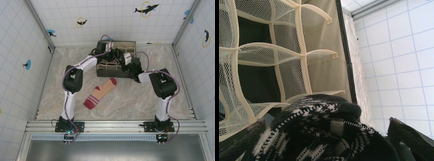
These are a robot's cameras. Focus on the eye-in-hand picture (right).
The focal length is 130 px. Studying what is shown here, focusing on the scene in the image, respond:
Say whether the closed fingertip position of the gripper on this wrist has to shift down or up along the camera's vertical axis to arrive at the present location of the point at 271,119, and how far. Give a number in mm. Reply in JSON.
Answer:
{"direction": "down", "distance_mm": 26}

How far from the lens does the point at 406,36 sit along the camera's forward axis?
1.727 ft

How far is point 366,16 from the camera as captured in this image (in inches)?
23.49

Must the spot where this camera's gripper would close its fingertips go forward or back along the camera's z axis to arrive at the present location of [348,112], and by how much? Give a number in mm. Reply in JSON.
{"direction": "back", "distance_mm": 21}

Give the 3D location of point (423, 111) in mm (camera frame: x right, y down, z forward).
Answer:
(402, 124, 538)

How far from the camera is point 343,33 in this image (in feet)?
0.726

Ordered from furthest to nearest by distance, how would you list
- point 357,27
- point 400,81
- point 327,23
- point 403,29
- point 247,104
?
point 357,27, point 400,81, point 403,29, point 327,23, point 247,104

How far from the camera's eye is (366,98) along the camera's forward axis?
1.817 feet

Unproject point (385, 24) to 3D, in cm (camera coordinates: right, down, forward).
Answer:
(25.6, -24.1, 56.0)

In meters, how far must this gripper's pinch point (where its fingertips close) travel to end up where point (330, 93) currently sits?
0.117

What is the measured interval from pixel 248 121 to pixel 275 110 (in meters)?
0.101

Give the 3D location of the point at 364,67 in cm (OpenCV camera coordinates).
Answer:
(18.9, -6.8, 64.1)

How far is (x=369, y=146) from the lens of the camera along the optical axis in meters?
0.076

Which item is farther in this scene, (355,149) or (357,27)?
(357,27)

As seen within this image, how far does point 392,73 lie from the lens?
1.893 feet

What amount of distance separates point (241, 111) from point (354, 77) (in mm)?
408

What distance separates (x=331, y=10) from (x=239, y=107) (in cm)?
20.1

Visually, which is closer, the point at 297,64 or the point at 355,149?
the point at 355,149

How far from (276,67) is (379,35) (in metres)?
0.522

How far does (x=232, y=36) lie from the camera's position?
108mm

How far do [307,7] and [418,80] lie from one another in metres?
0.536

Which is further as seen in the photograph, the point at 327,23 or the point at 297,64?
the point at 327,23

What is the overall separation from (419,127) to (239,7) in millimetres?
703

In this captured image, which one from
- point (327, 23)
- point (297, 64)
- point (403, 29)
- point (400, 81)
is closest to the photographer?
point (297, 64)

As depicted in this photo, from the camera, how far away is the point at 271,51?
0.139 metres

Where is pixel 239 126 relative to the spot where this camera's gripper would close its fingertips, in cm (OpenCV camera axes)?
(-7.7, 0.6, 1.7)

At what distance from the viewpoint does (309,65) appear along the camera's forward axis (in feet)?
0.868
